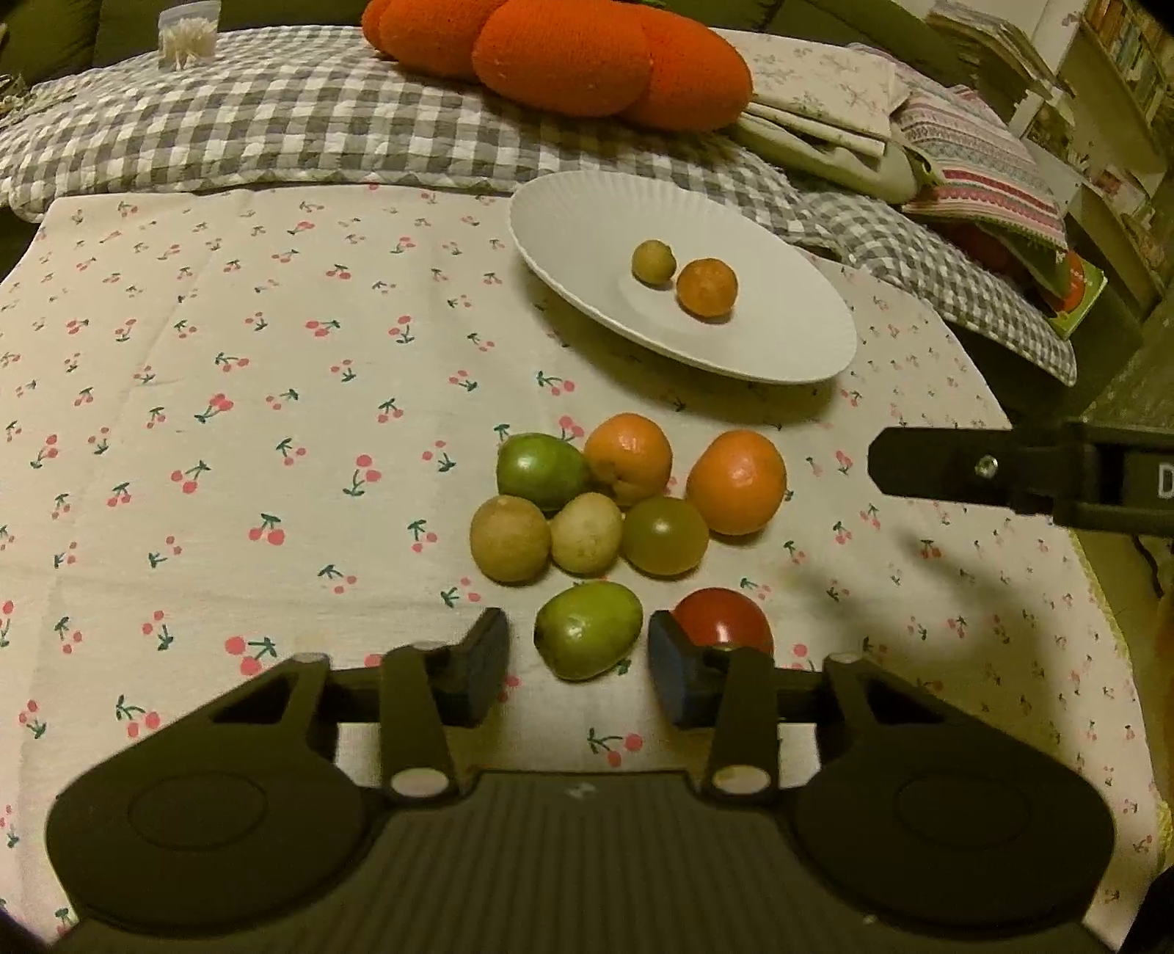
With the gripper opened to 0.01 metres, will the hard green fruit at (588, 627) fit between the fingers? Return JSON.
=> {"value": false}
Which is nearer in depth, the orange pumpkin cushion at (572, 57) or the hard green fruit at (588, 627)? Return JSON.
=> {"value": "hard green fruit"}
